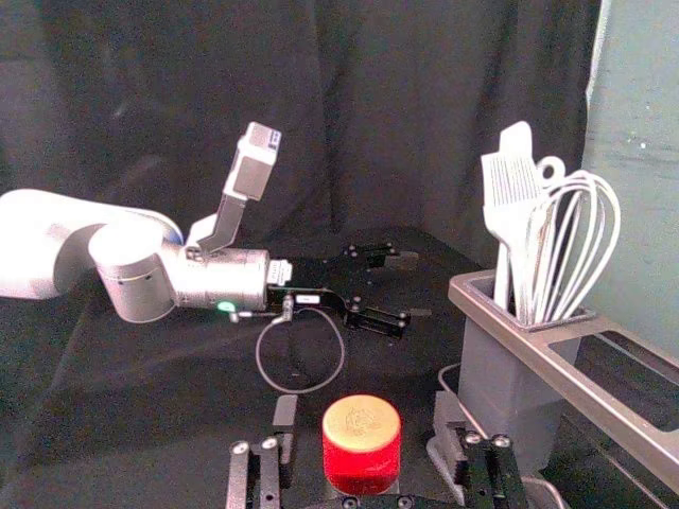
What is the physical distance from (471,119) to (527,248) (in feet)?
2.062

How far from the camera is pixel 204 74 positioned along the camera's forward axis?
675 mm

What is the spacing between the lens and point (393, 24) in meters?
0.711

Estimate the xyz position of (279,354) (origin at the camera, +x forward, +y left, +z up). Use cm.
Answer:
(47.2, 6.7, -11.2)

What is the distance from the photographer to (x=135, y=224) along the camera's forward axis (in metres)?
0.372

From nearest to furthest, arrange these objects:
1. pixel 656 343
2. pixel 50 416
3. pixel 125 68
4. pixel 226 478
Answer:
pixel 226 478 → pixel 50 416 → pixel 125 68 → pixel 656 343

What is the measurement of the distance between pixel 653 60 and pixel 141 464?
88.4 centimetres

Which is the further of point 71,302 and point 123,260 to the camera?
point 71,302

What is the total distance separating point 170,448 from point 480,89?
0.754 m

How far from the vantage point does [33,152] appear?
2.202 feet

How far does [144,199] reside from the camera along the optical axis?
73.9 centimetres

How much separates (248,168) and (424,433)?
26.8 cm

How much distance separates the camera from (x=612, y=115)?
2.424ft

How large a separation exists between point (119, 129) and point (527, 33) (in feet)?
2.381

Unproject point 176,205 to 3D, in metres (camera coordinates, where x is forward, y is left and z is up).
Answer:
(0.754, 0.293, 0.091)

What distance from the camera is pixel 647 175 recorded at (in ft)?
2.288

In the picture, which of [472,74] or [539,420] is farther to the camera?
[472,74]

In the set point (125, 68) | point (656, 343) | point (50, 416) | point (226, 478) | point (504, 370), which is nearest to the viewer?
point (504, 370)

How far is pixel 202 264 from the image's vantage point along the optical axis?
36.5 cm

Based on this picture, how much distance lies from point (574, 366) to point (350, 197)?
0.646 meters

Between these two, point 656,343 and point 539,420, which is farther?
point 656,343

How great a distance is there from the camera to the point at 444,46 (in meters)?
0.737

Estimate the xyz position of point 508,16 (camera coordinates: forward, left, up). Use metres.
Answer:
(0.730, -0.300, 0.423)
